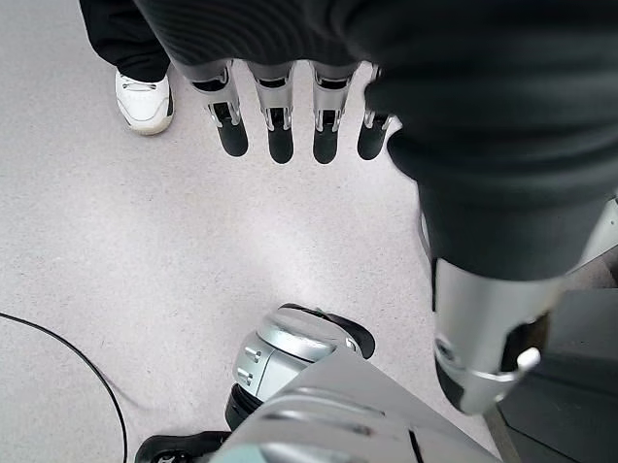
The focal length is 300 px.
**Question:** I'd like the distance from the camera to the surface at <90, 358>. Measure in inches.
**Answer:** approximately 21.1 in

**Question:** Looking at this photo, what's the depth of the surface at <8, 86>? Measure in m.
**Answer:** approximately 0.608 m

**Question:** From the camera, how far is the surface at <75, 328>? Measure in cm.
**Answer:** approximately 54.4 cm

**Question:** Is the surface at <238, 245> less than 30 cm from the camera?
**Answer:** no

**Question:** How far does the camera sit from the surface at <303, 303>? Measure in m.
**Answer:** approximately 0.589 m

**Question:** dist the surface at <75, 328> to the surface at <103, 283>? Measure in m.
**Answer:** approximately 0.089 m

